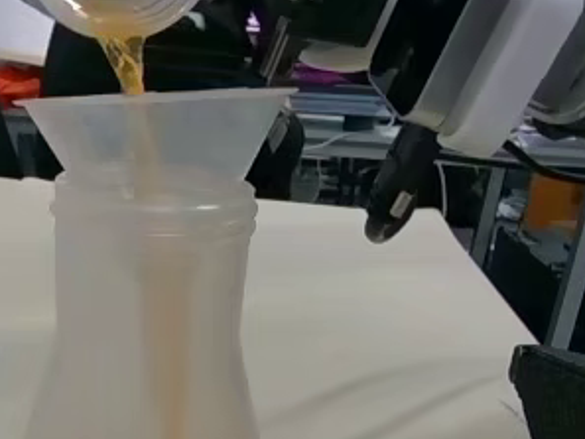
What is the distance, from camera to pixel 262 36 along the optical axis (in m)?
0.225

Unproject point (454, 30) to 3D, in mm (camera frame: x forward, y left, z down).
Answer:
(234, -45, -53)

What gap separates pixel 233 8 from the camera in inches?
8.96

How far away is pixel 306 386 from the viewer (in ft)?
1.248

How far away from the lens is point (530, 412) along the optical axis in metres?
0.100

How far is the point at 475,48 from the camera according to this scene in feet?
0.791

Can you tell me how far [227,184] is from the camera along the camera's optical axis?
16.2cm

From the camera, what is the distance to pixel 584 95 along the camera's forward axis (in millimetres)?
307

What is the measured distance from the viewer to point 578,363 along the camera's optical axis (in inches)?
3.55

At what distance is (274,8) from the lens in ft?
0.716
